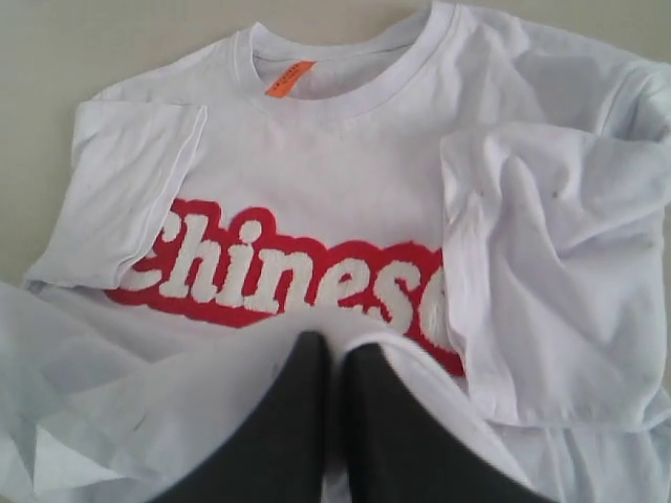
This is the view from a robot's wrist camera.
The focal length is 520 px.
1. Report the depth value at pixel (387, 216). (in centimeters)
Pixel (387, 216) sits about 33.5cm away.
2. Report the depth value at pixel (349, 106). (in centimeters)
Pixel (349, 106) sits about 37.2cm away.
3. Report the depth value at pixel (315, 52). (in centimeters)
Pixel (315, 52) sits about 42.2cm away.
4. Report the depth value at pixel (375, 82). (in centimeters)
Pixel (375, 82) sits about 36.2cm away.
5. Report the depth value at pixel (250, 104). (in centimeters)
Pixel (250, 104) sits about 42.1cm away.
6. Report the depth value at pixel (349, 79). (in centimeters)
Pixel (349, 79) sits about 39.0cm away.
